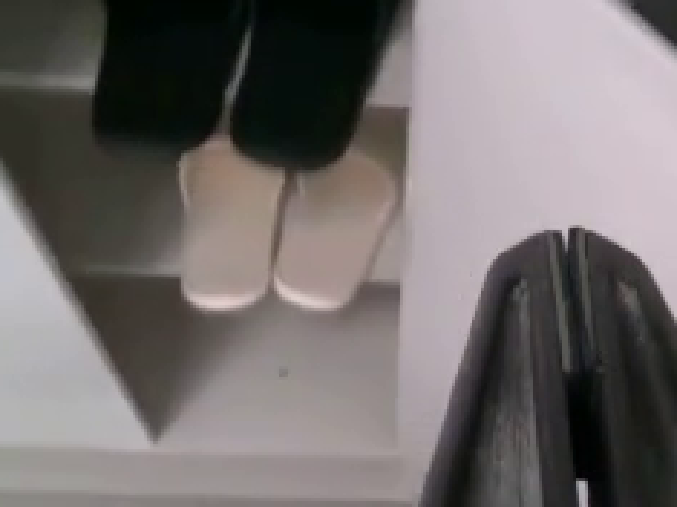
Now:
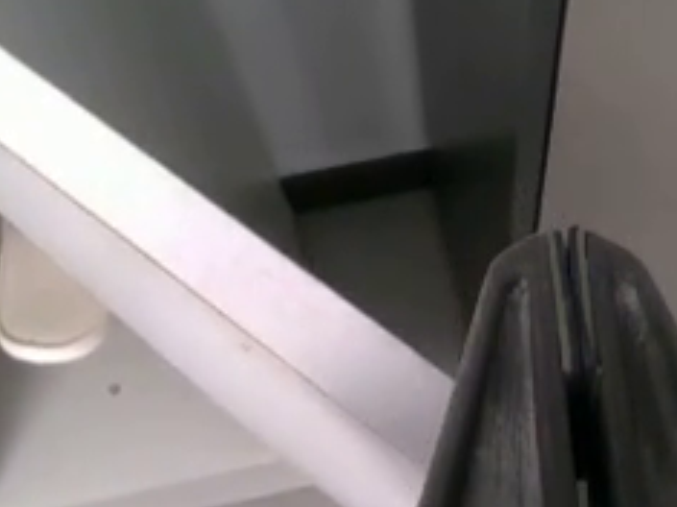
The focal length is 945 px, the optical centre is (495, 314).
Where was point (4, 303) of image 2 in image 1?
[283, 261]
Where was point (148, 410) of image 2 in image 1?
[306, 394]
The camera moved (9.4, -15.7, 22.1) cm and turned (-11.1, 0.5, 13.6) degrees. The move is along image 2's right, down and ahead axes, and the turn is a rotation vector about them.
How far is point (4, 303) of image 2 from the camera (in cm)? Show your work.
Match in image 1: (283, 261)
Lens distortion: small
Corrected for the turn = (283, 261) rotated by (11.1, -0.5, -13.6) degrees = (240, 129)
Disparity in x = 240 - 4 = 236 px
Pixels from centre = 240 - 495 = -255 px
Depth = (focal length · move right - pixels from centre · move ahead) / disparity = (945 · 9.4 - (-255) · 22.1) / 236 = (8883 - (-5635.5)) / 236 = 14518.5 / 236 = 61.5 cm
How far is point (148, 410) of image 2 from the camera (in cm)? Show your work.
Match in image 1: (306, 394)
Lens distortion: small
Corrected for the turn = (306, 394) rotated by (11.1, -0.5, -13.6) degrees = (300, 255)
Disparity in y = 255 - 410 = -155 px
Pixels from centre = 255 - 314 = -59 px
Depth = (focal length · move down - pixels from centre · move ahead) / disparity = (945 · (-15.7) - (-59) · 22.1) / (-155) = (-14836.5 - (-1303.9)) / (-155) = -13532.6 / (-155) = 87.3 cm
